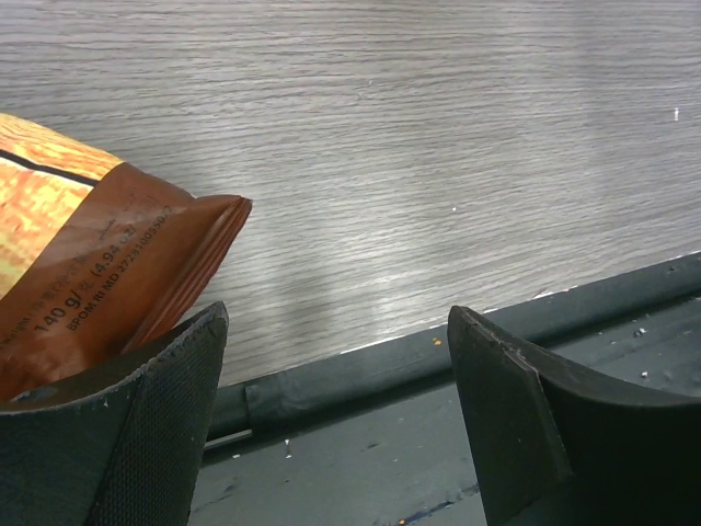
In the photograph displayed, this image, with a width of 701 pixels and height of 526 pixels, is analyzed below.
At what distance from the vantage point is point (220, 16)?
0.592ft

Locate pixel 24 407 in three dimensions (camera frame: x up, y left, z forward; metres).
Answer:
(-0.022, 0.051, 0.067)

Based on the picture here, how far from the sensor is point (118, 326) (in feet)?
0.389

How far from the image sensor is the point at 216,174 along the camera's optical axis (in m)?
0.180

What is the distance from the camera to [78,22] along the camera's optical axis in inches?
6.36

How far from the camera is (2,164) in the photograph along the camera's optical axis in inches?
3.92

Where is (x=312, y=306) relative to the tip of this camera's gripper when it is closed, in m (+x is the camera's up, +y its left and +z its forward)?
(0.000, 0.014, 0.046)

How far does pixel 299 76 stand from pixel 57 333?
0.143 meters

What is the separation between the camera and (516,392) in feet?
0.314

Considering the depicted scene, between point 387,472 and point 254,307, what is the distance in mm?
104

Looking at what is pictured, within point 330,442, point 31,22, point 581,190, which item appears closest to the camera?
point 31,22

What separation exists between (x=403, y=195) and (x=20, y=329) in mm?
160

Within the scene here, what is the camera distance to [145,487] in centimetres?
8.7

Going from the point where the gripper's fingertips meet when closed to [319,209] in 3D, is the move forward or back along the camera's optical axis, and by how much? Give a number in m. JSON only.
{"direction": "forward", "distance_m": 0.047}

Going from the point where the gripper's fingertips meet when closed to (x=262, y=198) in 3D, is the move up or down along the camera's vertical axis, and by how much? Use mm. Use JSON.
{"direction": "up", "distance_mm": 47}

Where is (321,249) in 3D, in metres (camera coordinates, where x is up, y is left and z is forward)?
(0.007, 0.014, 0.197)

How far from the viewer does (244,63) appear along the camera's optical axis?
0.184 m

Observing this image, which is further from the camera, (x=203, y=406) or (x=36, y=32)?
(x=36, y=32)

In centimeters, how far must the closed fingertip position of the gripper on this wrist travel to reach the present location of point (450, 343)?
3.9

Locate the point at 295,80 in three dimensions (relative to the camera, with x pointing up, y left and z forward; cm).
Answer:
(8.3, 2.5, 19.2)

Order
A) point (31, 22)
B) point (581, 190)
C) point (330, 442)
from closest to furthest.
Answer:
1. point (31, 22)
2. point (330, 442)
3. point (581, 190)

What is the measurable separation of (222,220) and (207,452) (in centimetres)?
10.8

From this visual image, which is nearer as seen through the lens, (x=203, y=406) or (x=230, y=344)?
(x=203, y=406)

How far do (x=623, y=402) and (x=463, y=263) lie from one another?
0.164 metres

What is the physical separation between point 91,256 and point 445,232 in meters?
0.161

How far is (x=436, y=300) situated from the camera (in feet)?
0.720

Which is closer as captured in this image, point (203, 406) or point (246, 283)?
point (203, 406)
